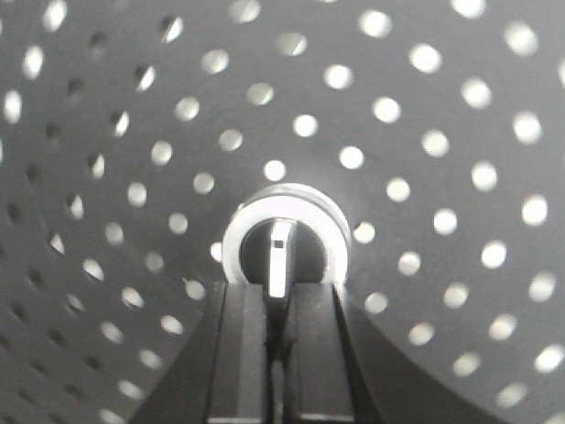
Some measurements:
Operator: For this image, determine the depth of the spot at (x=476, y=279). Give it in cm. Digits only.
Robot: 14.4
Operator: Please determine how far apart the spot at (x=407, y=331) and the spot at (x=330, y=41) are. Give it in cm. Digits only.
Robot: 9.5
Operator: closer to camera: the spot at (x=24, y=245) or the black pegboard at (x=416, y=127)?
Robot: black pegboard at (x=416, y=127)
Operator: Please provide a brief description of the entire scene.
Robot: A dark surface covered with rows of small, light-coloured holes fills the view. Near the centre is a round fitting with a white ring and a narrow, shiny piece across its dark middle. Dark gripper fingers extend up from the bottom edge towards it.
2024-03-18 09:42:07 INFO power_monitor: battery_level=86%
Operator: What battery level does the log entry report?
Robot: The log entry reports a battery level of 86%.
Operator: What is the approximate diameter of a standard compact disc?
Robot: About 12 centimetres
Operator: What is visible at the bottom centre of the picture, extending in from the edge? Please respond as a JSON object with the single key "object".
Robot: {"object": "gripper fingers"}
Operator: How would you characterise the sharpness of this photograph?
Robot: Rather soft and slightly blurred
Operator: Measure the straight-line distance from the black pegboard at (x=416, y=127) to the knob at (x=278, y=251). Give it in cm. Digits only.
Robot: 5.6
